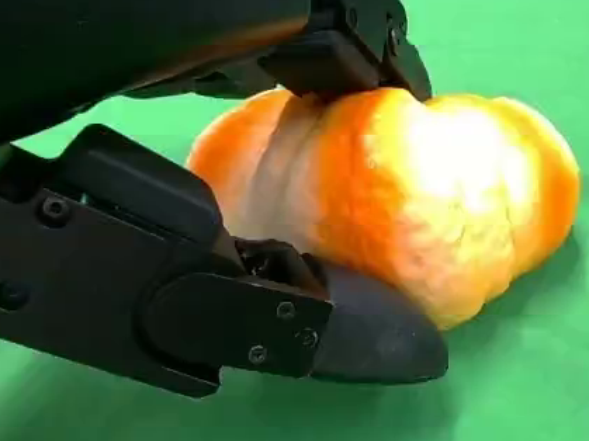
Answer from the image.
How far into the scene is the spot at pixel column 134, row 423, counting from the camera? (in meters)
0.13 meters.

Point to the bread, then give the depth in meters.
column 426, row 195, 0.11 meters

